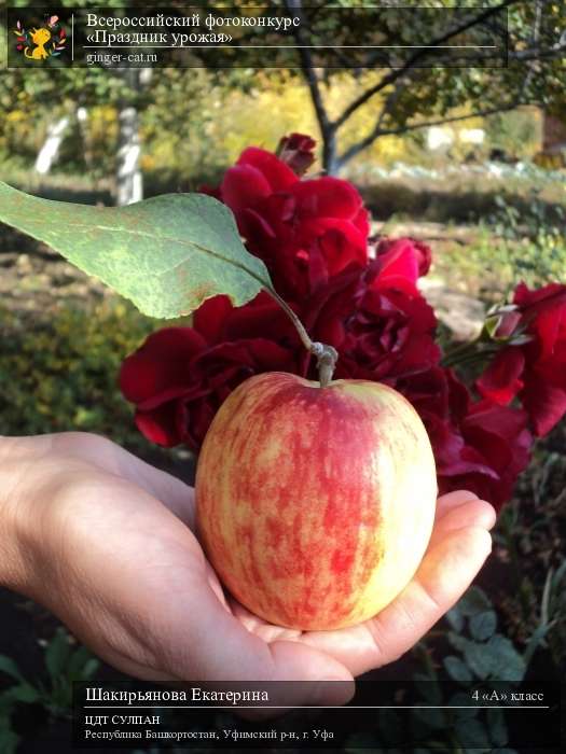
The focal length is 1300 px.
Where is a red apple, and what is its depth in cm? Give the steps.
Position in the image: (315, 498)
Opposite edges: (308, 381), (319, 627)
Size in the image = sqrt((319 - 308)^2 + (627 - 381)^2) = 246 px
Actual size: about 7.4 cm
Depth = focal length * actual size / size in the image = 1300 * 7.4 / 246 = 39.1 cm
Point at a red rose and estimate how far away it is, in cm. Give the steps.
Position in the image: (204, 366)
Opposite edges: (135, 418), (284, 312)
Size in the image = sqrt((284 - 135)^2 + (418 - 312)^2) = 183 px
Actual size: about 5.9 cm
Depth = focal length * actual size / size in the image = 1300 * 5.9 / 183 = 41.9 cm
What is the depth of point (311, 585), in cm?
39.3
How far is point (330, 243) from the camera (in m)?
0.41
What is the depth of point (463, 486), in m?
0.44
